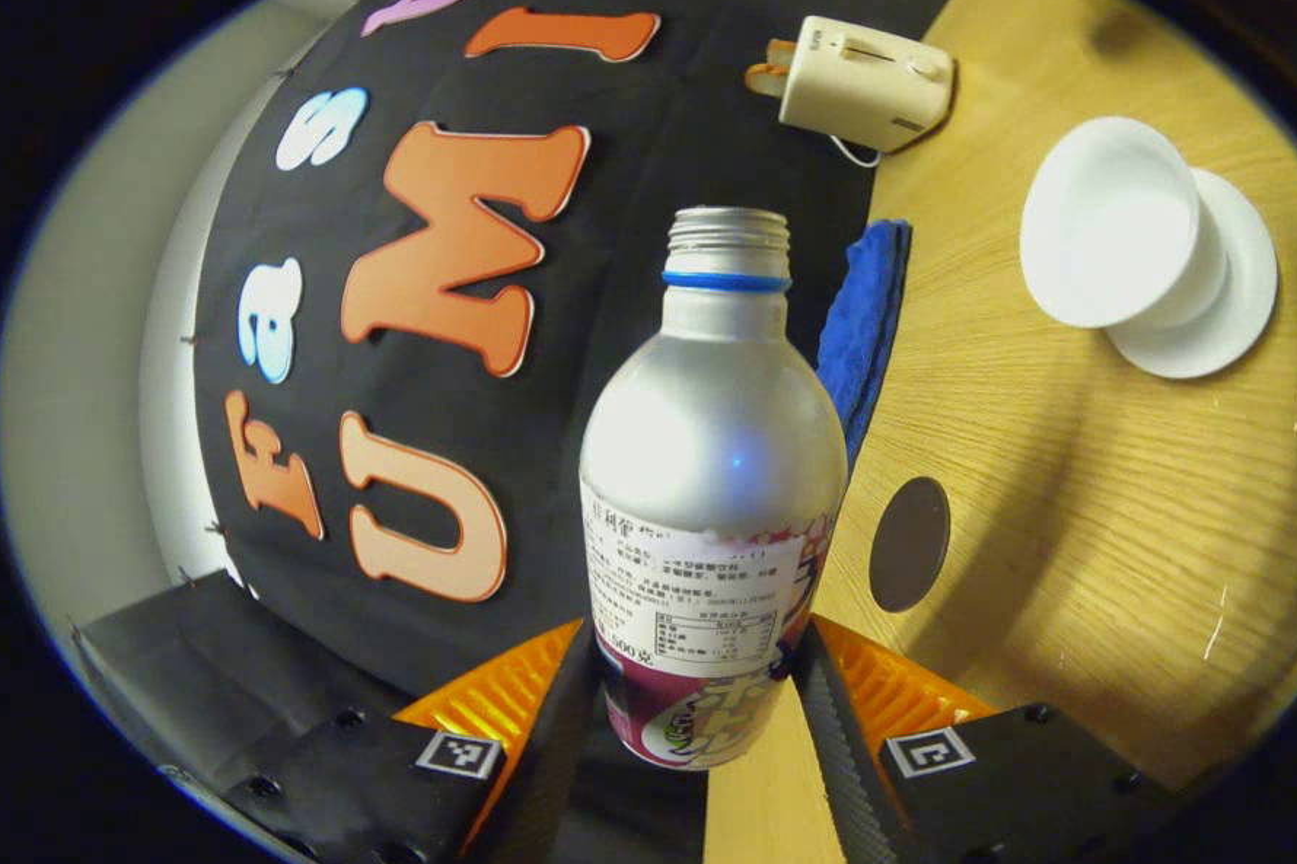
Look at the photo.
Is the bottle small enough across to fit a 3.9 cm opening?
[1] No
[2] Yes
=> [1] No
